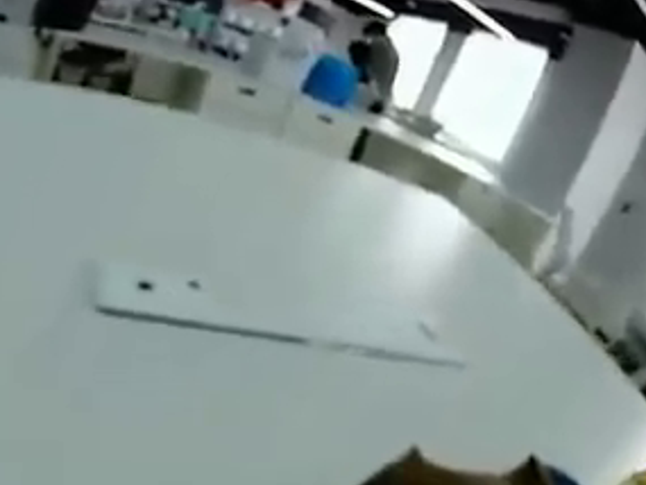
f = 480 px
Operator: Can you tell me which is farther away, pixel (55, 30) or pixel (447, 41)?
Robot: Between pixel (447, 41) and pixel (55, 30), the one that lies farther from the camera is pixel (447, 41).
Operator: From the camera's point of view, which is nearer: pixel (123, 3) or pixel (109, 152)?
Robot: Of pixel (123, 3) and pixel (109, 152), the one in front from the camera's view is pixel (109, 152).
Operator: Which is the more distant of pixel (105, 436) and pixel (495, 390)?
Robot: Checking pixel (105, 436) against pixel (495, 390), the farther from the camera turns out to be pixel (495, 390).
